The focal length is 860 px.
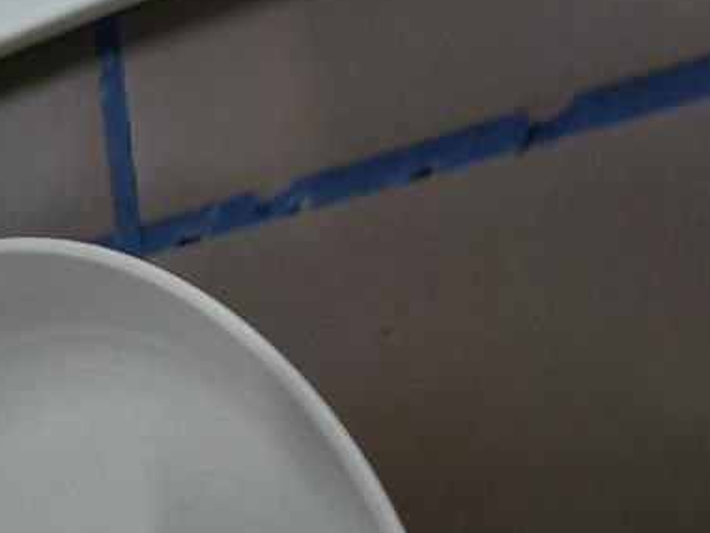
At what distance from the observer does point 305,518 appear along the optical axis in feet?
0.57

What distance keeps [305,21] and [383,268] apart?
75mm

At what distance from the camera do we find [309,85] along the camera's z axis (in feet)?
0.80

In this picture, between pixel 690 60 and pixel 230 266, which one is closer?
pixel 690 60

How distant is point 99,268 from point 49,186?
0.12 metres

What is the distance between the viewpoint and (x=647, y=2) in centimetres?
20.3

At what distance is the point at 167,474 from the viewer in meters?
0.19

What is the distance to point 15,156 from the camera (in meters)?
0.29

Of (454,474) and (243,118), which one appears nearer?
(454,474)

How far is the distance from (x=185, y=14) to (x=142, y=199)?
2.25 inches

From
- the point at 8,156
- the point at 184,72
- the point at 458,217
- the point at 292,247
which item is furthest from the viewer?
the point at 8,156

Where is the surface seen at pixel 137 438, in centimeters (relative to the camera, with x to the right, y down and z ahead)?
(-4.9, 3.9, 19.5)

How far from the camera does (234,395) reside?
0.18m

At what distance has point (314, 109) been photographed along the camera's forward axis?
24.1cm

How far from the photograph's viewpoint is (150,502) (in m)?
0.19

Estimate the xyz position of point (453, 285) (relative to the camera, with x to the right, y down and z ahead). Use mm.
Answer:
(25, 5, 216)

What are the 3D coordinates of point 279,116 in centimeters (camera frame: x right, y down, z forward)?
(-2.1, -4.2, 24.6)

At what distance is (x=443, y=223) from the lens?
219 millimetres

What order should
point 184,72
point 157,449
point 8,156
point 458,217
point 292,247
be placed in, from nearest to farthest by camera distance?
point 157,449, point 458,217, point 292,247, point 184,72, point 8,156

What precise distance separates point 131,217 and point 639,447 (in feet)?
0.53

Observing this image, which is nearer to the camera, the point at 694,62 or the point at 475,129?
the point at 694,62

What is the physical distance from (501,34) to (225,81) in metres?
0.08

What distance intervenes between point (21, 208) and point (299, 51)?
11.1cm
